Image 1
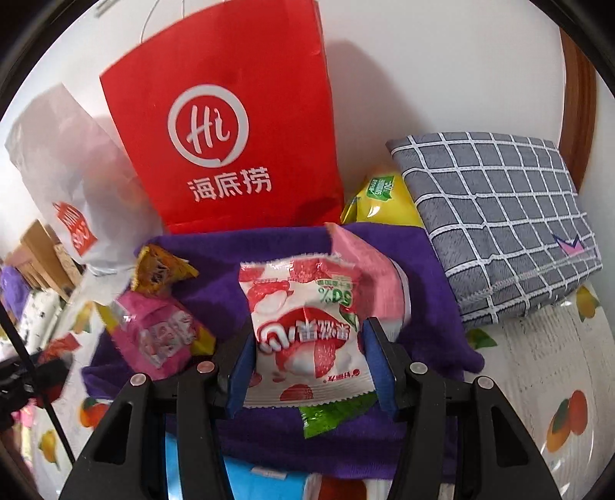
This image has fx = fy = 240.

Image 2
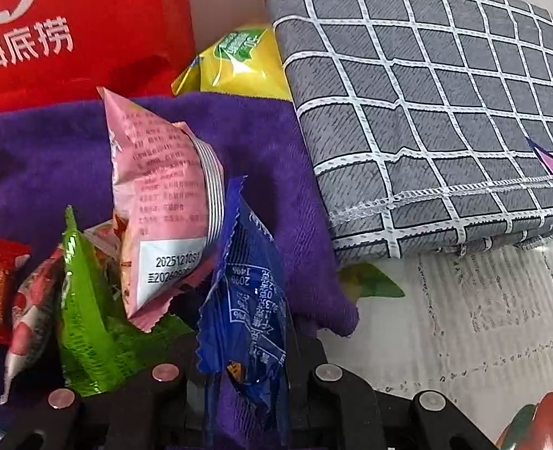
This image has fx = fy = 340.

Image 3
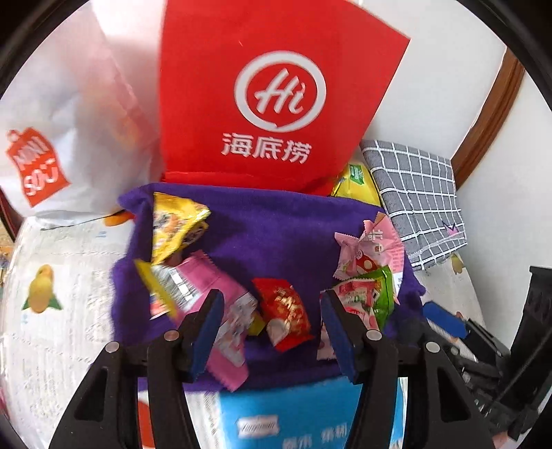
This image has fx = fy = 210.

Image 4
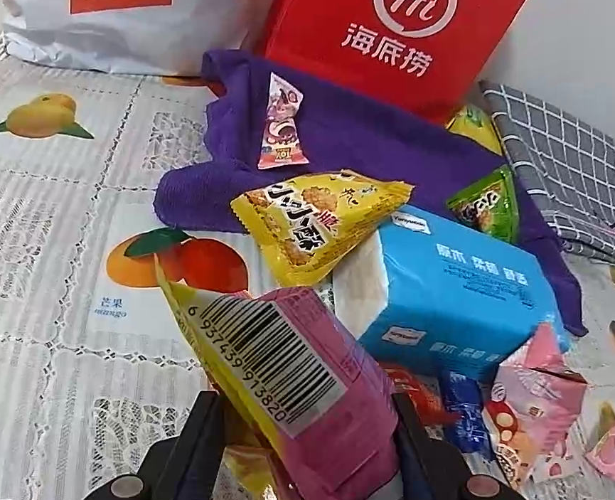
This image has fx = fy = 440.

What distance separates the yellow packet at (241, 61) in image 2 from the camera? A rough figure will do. I'd estimate 216 mm.
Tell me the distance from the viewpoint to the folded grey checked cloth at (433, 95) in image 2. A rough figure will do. 211 mm.
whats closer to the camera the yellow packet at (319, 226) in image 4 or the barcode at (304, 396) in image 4 The barcode is nearer the lens.
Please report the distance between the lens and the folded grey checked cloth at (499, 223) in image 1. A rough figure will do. The folded grey checked cloth at (499, 223) in image 1 sits about 195 mm away.
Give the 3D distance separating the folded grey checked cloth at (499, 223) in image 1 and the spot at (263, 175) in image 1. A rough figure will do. Roughly 253 mm.
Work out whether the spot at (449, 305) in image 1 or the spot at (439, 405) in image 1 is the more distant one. I'd go with the spot at (449, 305) in image 1.
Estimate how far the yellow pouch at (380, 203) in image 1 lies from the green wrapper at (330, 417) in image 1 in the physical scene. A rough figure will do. 203 mm or so.
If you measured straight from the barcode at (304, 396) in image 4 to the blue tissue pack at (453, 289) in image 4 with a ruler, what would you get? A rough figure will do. roughly 160 mm
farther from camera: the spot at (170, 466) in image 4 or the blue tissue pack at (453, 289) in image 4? That would be the blue tissue pack at (453, 289) in image 4.
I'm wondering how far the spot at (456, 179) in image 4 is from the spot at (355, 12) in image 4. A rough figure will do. Straight line: 206 mm.
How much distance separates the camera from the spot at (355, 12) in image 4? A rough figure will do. The depth is 378 mm.
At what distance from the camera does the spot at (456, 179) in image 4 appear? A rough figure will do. Somewhere near 455 mm.
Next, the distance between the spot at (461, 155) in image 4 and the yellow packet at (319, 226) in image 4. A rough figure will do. That's roughly 323 mm.
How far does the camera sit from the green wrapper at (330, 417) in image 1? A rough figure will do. Looks like 122 mm.
